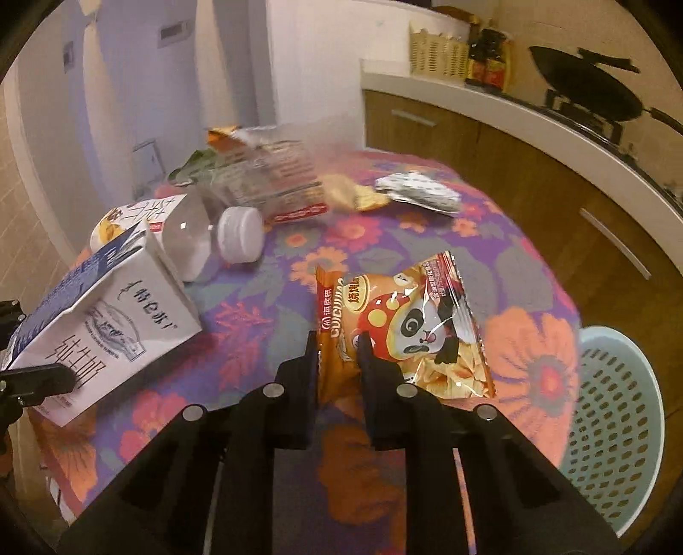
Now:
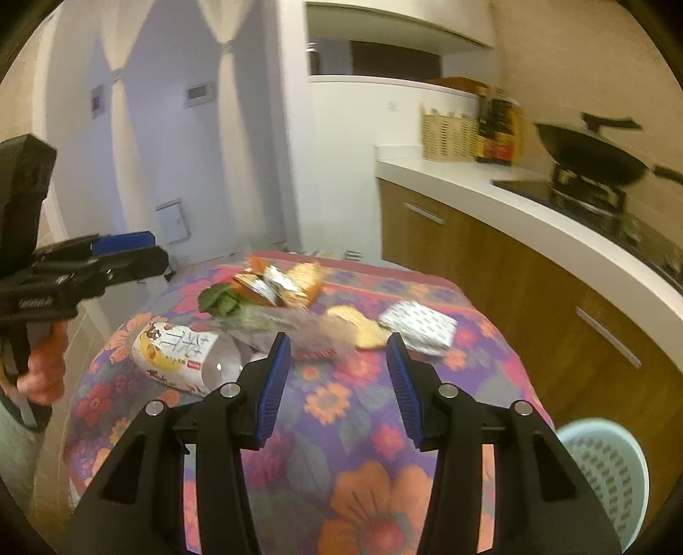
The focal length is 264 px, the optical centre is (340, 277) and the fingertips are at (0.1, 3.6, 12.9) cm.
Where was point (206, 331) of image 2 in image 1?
[173, 194]
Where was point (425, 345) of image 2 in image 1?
[431, 206]
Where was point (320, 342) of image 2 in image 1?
[308, 200]
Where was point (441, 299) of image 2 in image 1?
[440, 178]
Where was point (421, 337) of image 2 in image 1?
[425, 198]
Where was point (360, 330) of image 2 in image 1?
[354, 194]
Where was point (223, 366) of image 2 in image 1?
[188, 225]
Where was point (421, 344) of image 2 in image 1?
[425, 203]
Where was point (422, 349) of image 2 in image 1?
[428, 208]
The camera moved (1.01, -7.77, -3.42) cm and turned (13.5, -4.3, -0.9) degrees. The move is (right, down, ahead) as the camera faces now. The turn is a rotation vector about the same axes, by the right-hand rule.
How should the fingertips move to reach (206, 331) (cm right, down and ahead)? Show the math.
In image 1: (173, 194)
Lens distortion: too large to triangulate
Depth by eye ≈ 23.0 cm
Right of the camera ≈ -13.1 cm
Down from the camera ≈ 5.2 cm
From the fingertips = (right, down, depth) - fingertips = (-13.1, 5.2, 23.0) - (0.1, 3.6, 12.9) = (-13.2, 1.6, 10.1) cm
Is that point where the fingertips would close? no
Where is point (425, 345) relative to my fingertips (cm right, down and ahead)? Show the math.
In image 1: (431, 206)
Lens distortion: too large to triangulate
Depth by eye ≈ 24.8 cm
Right of the camera ≈ 8.6 cm
Down from the camera ≈ 6.8 cm
From the fingertips = (right, down, depth) - fingertips = (8.6, 6.8, 24.8) - (0.1, 3.6, 12.9) = (8.5, 3.2, 11.9) cm
Is that point where the fingertips would close? no
